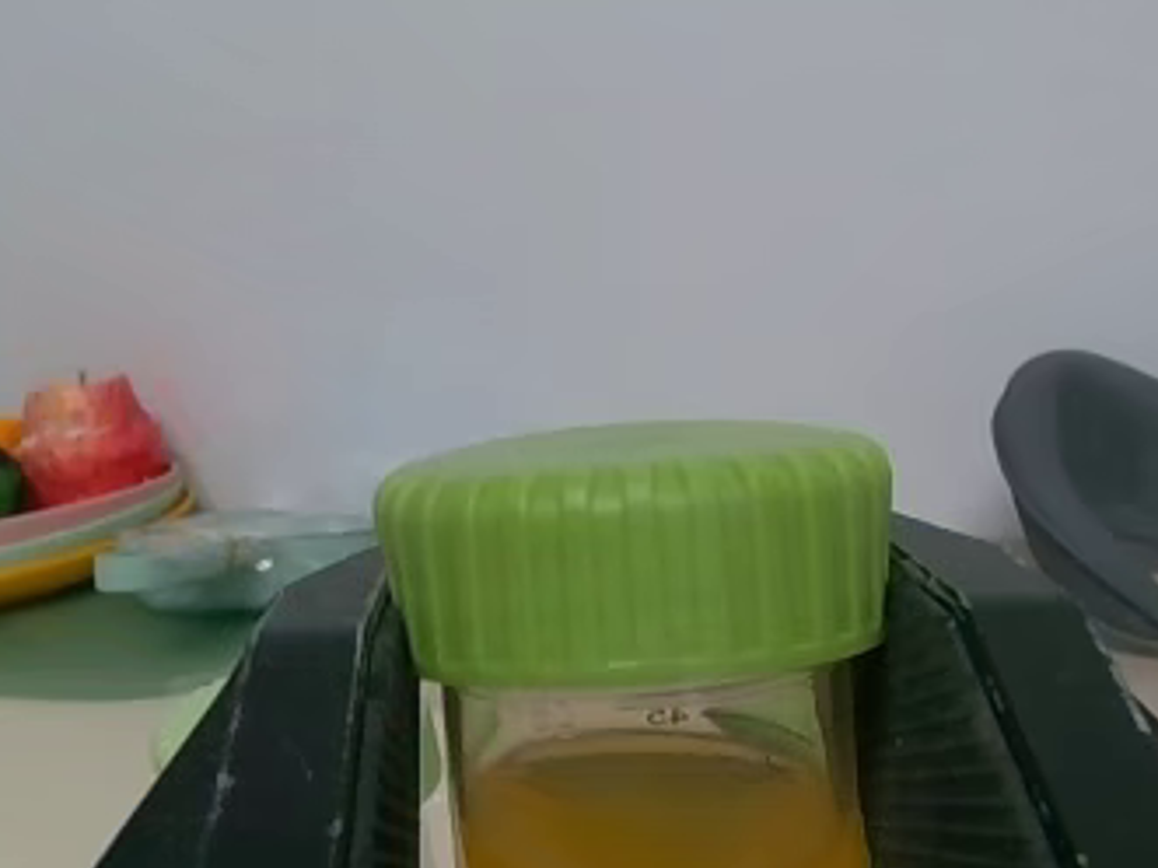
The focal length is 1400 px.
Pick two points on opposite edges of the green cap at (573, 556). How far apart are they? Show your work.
Physical span ≈ 3.0 cm
Opposite edges: (386, 556), (886, 556)
Apparent span = 886 − 386 = 500 px
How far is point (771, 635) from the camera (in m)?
0.08
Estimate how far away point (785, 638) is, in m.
0.08
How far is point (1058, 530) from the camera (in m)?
0.44
